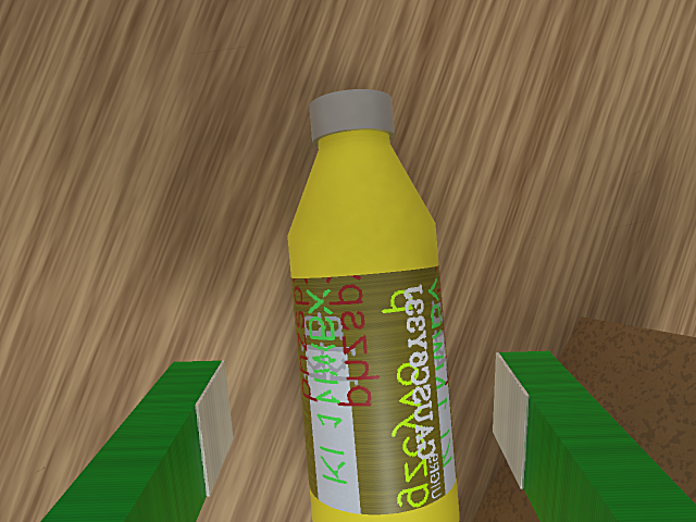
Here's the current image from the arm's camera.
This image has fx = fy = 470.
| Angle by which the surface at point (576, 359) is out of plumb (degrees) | 0 |
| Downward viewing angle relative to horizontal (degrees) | 81 |
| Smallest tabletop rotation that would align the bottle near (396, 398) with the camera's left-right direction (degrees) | 85 |
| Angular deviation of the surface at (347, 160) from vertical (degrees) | 58 |
